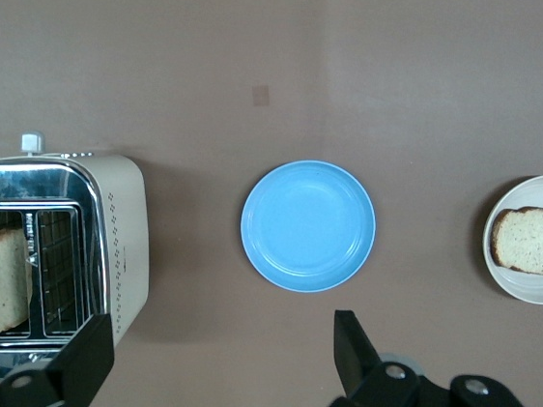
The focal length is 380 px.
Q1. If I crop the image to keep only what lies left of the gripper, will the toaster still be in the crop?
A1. Yes

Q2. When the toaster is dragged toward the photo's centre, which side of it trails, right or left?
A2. Left

